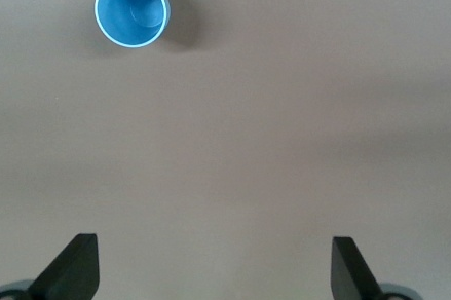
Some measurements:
Q: how far r the fingers from the cup
A: 43.5 cm.
